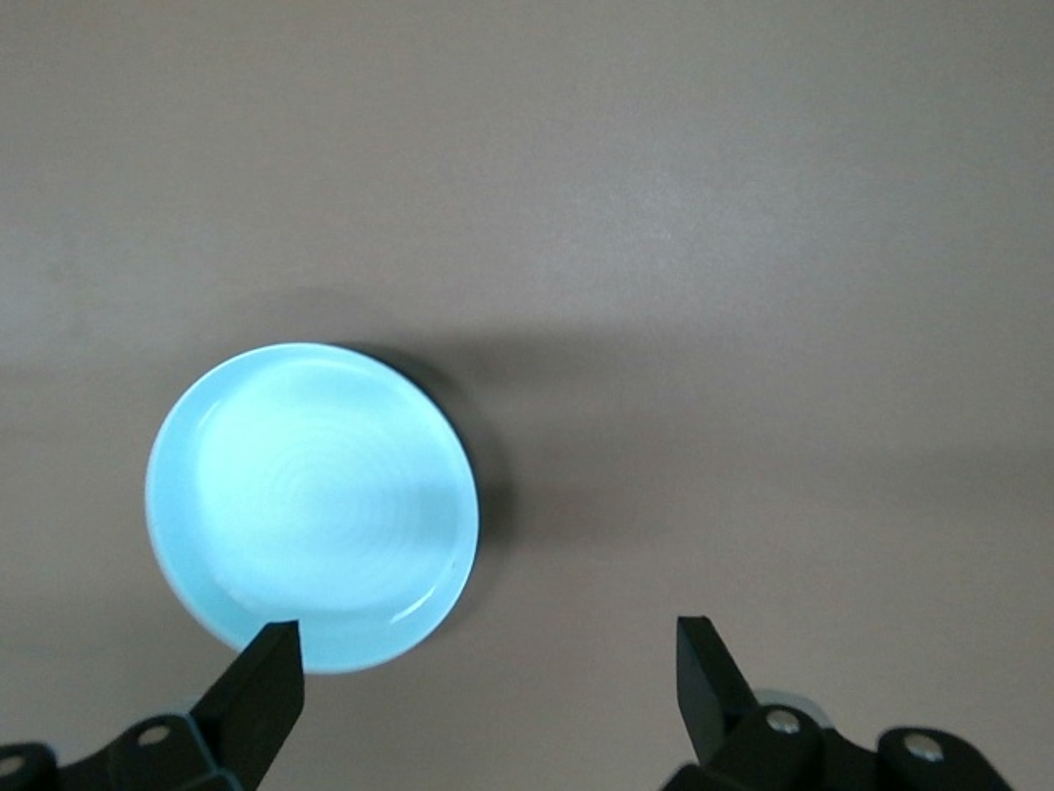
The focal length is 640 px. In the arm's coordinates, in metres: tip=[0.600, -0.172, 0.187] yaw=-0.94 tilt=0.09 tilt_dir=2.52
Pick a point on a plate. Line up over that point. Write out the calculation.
Plate: at (313, 503)
Where the gripper would land: (537, 455)
Offset right in the picture ~ -0.130 m
Offset up in the picture ~ -0.029 m
Picture right, in the arm's axes = (cos(yaw), sin(yaw)) = (cos(-0.94), sin(-0.94)) = (0.590, -0.808)
Picture up, in the arm's axes = (-sin(yaw), cos(yaw)) = (0.808, 0.590)
Move = offset right * picture right + offset up * picture up = -0.130 * (0.590, -0.808) + (-0.029) * (0.808, 0.590) = (-0.100, 0.088) m
New position = tip + move = (0.600, -0.172) + (-0.100, 0.088) = (0.500, -0.084) m
Length of the move = sqrt((-0.100)**2 + 0.088**2) = 0.133 m
Lined up before moving (within 0.02 m)? 0.133 >= 0.02, so no
